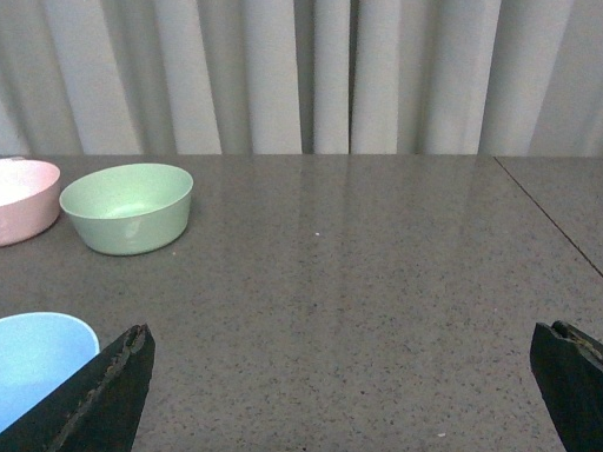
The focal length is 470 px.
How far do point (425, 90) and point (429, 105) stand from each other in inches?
0.79

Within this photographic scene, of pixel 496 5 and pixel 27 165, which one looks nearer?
pixel 27 165

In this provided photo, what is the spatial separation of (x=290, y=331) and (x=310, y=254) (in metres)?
0.100

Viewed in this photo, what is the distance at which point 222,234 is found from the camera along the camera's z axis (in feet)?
1.443

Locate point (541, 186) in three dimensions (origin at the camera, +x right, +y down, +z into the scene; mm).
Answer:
(274, -45, 539)

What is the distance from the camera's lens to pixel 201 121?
1.995 feet

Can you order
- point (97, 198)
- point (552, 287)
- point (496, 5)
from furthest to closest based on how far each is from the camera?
1. point (496, 5)
2. point (97, 198)
3. point (552, 287)

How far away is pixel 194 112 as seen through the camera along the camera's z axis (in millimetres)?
599

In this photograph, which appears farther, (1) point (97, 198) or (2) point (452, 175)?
(2) point (452, 175)

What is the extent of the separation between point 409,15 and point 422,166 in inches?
6.97

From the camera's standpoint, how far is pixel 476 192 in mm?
526

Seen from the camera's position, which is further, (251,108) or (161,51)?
(251,108)

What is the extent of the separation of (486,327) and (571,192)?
0.931 feet

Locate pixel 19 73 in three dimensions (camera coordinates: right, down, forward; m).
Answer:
(-0.361, -0.196, 0.589)

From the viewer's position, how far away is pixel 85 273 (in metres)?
0.386

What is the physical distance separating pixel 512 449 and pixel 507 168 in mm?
411

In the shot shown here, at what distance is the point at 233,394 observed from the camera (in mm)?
278

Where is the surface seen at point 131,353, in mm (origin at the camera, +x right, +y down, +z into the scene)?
(-32, 24, 86)

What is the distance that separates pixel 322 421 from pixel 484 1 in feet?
1.565

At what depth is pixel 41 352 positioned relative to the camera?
228 millimetres

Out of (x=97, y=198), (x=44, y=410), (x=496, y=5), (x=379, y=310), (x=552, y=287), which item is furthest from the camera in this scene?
(x=496, y=5)

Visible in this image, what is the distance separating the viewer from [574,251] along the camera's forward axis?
418 mm

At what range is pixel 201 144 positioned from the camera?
625mm
